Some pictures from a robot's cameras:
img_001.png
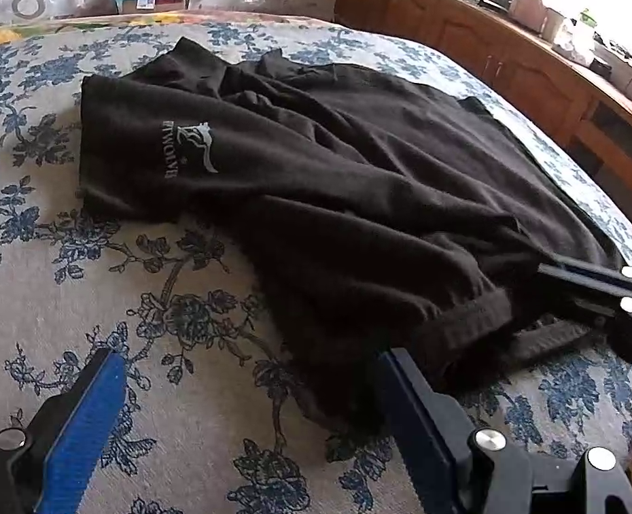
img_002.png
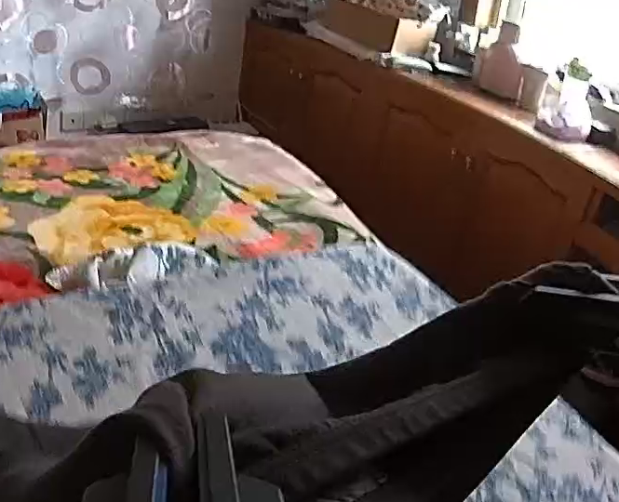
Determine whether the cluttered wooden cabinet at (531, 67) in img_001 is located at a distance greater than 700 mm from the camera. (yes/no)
Yes.

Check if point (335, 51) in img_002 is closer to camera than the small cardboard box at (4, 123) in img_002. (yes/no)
No.

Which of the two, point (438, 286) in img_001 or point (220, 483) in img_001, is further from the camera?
The more distant is point (438, 286) in img_001.

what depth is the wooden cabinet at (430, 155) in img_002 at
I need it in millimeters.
I'd estimate 1625 mm.

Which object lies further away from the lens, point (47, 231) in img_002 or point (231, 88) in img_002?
Point (231, 88) in img_002.

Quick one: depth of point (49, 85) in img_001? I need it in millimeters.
That's 233 mm.

